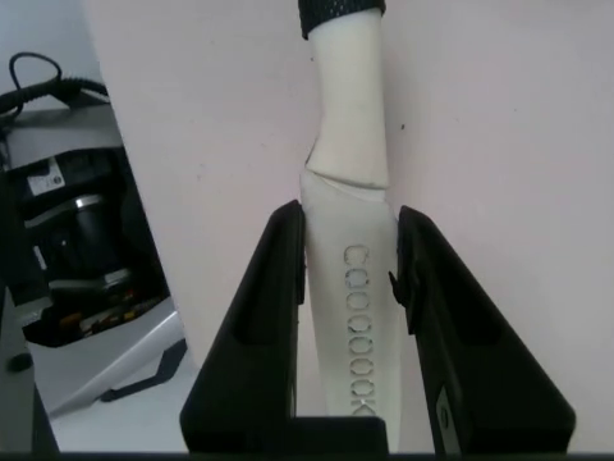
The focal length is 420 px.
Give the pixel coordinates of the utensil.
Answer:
[348,191]

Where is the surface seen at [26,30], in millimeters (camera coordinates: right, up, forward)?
(-568, 406, 859)

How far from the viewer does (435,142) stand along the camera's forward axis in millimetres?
204

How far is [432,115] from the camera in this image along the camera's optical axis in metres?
0.203

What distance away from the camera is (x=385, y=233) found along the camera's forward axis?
0.119 m

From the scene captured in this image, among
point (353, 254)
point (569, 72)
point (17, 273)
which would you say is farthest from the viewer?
point (17, 273)

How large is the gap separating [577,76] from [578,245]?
84mm

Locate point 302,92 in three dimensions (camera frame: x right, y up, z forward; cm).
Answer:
(-0.2, 6.7, 20.2)

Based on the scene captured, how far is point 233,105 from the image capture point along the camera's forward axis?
8.06 inches

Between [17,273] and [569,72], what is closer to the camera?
[569,72]

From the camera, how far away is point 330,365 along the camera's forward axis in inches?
5.11

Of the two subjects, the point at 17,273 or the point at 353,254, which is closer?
the point at 353,254

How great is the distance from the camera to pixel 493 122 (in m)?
0.202

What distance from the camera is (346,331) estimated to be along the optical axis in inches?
4.91

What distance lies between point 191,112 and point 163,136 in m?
0.019

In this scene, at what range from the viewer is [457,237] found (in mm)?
210

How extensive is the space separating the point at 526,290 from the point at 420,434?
94 mm
